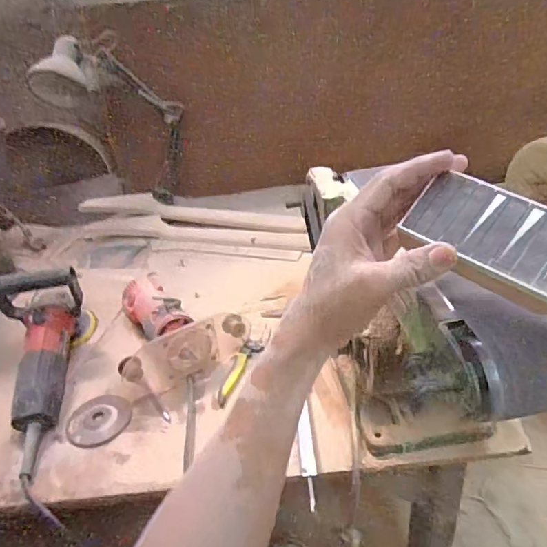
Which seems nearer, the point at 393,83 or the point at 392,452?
the point at 392,452

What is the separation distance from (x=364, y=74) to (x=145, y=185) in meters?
0.62

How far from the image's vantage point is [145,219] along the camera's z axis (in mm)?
1136

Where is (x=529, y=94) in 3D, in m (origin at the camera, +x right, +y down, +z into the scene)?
(0.664, -0.466, 1.234)

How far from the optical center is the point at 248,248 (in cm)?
99.8

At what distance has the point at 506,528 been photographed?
119.4 centimetres

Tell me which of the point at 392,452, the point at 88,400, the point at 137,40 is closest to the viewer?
the point at 392,452

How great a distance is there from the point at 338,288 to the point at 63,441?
1.636ft

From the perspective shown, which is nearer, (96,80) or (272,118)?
(96,80)

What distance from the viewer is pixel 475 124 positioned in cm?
127.8

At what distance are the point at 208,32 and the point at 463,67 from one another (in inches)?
25.46

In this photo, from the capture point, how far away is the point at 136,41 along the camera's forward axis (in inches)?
39.30

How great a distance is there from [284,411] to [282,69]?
98.1 centimetres

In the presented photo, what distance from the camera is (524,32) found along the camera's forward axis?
45.51 inches

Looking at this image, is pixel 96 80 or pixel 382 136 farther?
pixel 382 136

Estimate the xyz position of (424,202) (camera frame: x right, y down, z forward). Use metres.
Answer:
(0.106, -0.051, 0.336)

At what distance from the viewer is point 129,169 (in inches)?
46.85

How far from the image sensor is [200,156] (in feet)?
3.89

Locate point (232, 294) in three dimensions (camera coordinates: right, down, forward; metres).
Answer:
(-0.077, 0.039, 0.881)

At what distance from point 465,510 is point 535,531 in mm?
173

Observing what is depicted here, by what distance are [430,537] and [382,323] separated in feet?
2.02

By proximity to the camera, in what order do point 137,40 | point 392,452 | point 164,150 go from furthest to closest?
1. point 164,150
2. point 137,40
3. point 392,452

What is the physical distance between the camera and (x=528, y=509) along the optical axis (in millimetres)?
1280
